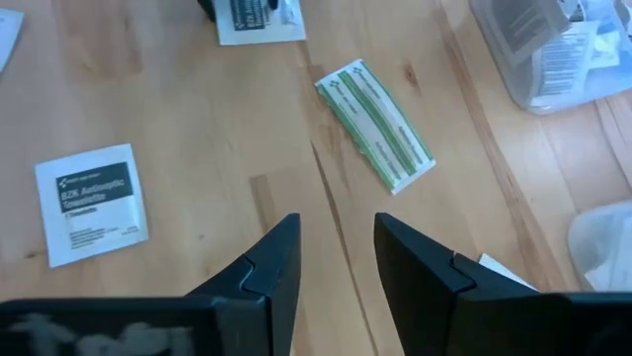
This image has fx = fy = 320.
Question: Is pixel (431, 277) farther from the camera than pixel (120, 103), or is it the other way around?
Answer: Pixel (120, 103)

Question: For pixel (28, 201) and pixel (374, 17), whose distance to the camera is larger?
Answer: Pixel (374, 17)

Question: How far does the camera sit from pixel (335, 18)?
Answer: 0.225 m

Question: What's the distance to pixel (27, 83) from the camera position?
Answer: 0.181 m

